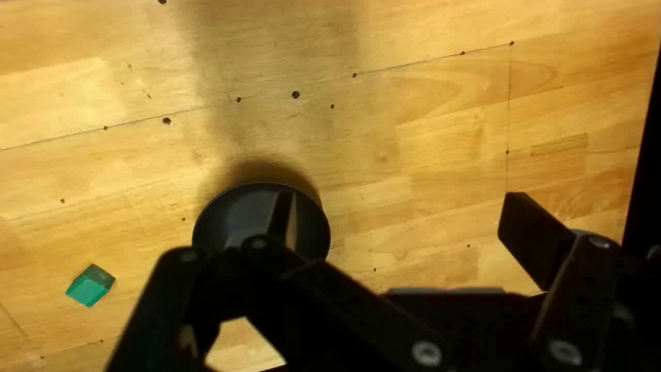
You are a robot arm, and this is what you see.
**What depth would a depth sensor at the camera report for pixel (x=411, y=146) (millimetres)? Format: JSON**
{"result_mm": 520}

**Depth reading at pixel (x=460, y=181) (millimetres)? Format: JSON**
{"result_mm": 551}

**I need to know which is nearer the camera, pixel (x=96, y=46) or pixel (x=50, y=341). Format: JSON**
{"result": "pixel (x=96, y=46)"}

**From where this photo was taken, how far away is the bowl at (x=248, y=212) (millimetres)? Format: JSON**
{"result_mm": 509}

